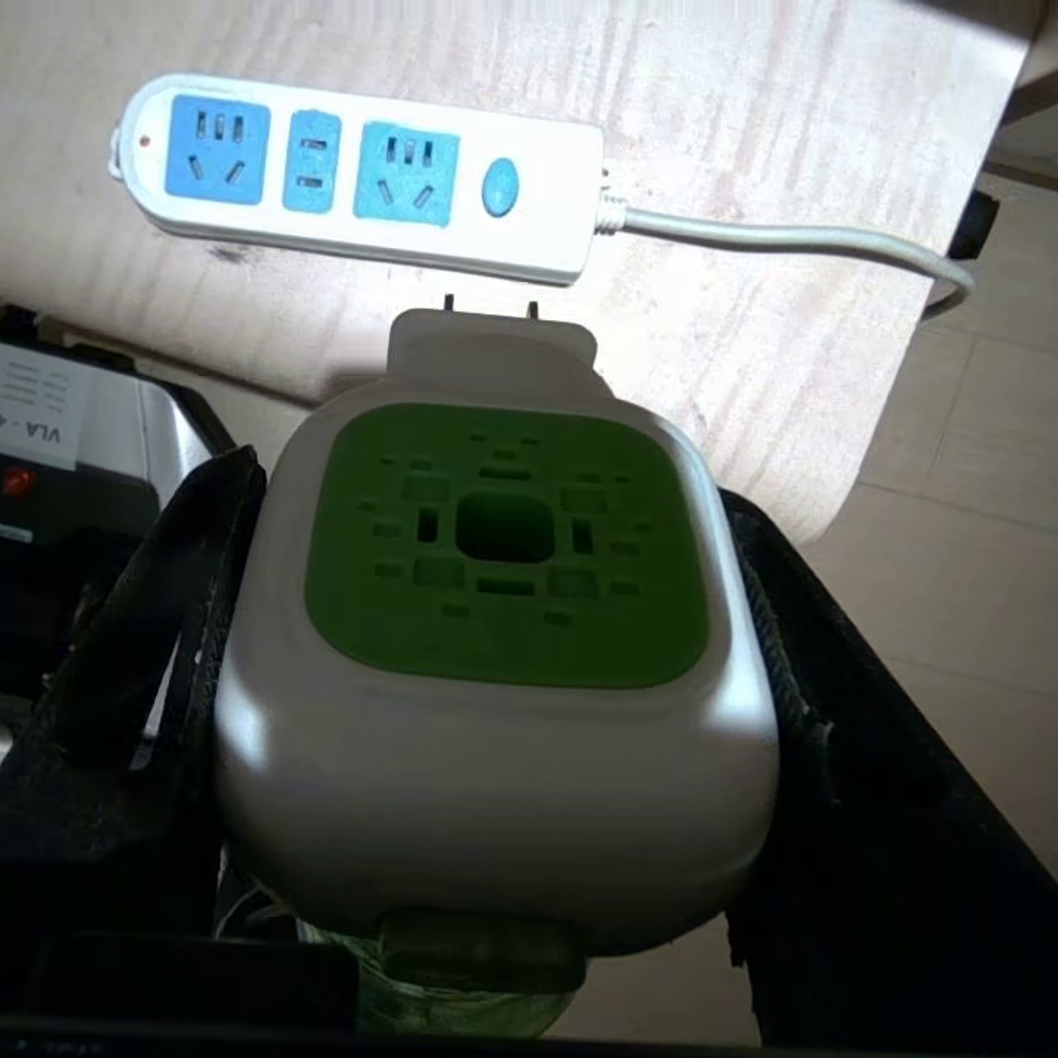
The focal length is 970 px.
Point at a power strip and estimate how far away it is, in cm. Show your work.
Location: (365, 177)
Endpoints: (115, 144), (597, 207)
Apparent size = sqrt((597 - 115)**2 + (207 - 144)**2) = 486 px
Actual size ~ 17.8 cm
Distance from the camera = focal length * actual size / apparent size = 970 * 17.8 / 486 = 35.5 cm
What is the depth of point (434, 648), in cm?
8.5
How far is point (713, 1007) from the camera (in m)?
1.183
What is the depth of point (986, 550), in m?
1.113
